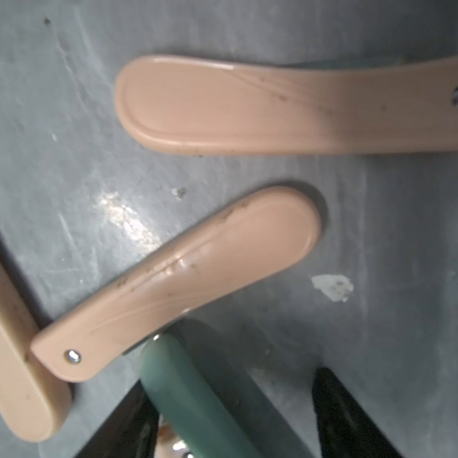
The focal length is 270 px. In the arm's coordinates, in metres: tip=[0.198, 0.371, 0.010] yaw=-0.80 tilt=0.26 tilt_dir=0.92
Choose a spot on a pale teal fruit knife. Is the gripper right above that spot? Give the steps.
Pale teal fruit knife: at (186, 397)
Spot straight below the gripper: (230, 384)
Gap right in the picture ≈ -0.012 m
Gap up in the picture ≈ 0.009 m (as if seen from straight overhead; perspective puts the point's pixel below the landing spot)
Picture right, in the arm's axes = (cos(yaw), sin(yaw)) = (cos(-0.80), sin(-0.80)) = (0.697, -0.717)
Picture up, in the arm's axes = (-sin(yaw), cos(yaw)) = (0.717, 0.697)
Move = gap right × picture right + gap up × picture up = -0.012 × (0.697, -0.717) + 0.009 × (0.717, 0.697) = (-0.002, 0.015) m
New position = tip + move = (0.198, 0.371) + (-0.002, 0.015) = (0.196, 0.386) m
Length of the move = √((-0.002)² + 0.015²) = 0.015 m
Lined up (within 0.02 m)? 0.015 < 0.02, so yes
